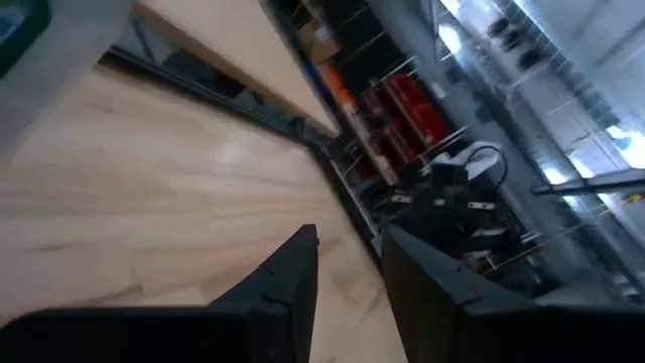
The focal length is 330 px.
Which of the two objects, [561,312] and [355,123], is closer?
[561,312]

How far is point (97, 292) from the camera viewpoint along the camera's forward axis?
0.210 metres

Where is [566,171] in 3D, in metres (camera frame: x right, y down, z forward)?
(2.604, -0.141, 3.479)

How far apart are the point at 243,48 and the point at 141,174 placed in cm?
46.6

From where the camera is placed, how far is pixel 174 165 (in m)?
0.350

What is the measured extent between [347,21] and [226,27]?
4.290m

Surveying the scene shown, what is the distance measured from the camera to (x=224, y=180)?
1.374 ft

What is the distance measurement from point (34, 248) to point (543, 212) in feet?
14.742

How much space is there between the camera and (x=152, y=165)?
12.62 inches

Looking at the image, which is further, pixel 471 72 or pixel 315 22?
pixel 471 72

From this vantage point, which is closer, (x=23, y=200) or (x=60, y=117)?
(x=23, y=200)

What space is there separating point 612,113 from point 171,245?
158.20 inches

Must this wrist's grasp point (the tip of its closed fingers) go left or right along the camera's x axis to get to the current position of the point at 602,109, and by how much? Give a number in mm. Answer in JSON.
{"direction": "right", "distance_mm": 2641}

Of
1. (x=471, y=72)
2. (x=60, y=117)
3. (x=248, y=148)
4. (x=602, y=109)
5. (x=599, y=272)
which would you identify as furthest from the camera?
(x=471, y=72)

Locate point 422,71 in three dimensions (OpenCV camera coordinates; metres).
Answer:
(1.277, -1.489, 4.253)

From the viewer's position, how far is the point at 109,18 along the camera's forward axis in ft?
0.429

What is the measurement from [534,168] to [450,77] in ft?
4.959

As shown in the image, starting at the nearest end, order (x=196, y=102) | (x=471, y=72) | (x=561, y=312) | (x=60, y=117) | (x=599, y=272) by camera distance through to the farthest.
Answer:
(x=561, y=312) < (x=60, y=117) < (x=196, y=102) < (x=599, y=272) < (x=471, y=72)

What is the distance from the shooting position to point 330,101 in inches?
143.43

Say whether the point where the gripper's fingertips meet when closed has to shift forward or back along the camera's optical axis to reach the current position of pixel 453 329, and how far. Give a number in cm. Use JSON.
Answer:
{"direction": "back", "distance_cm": 4.8}

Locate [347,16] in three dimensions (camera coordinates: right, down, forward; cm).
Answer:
(30.3, -231.4, 446.5)

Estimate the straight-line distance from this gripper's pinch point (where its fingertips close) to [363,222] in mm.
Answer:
735

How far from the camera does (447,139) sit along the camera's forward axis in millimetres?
4083

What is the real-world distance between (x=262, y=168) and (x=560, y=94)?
3.958 meters

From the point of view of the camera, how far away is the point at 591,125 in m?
3.240

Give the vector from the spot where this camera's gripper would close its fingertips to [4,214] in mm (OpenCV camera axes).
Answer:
(-198, -2, 80)

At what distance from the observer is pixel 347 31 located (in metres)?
4.463
